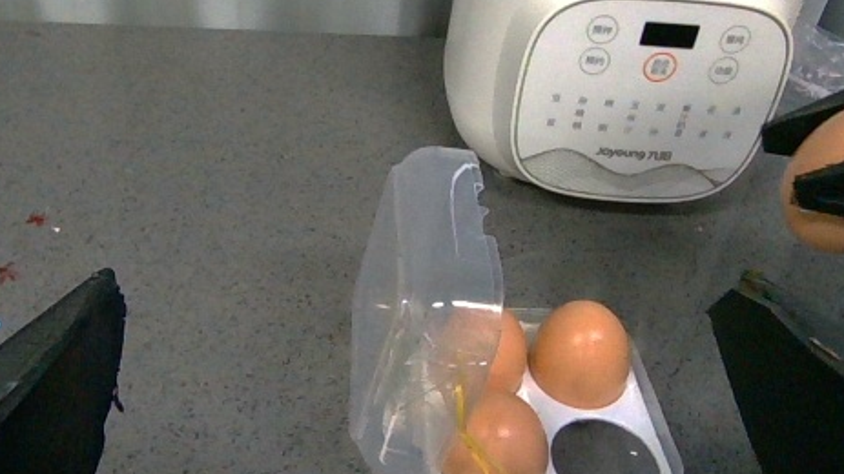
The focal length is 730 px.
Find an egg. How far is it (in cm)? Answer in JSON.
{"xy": [580, 356], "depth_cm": 31.2}
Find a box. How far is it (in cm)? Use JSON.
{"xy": [431, 268], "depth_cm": 22.5}
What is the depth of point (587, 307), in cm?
32.8
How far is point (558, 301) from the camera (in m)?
0.418
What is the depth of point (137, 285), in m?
0.406
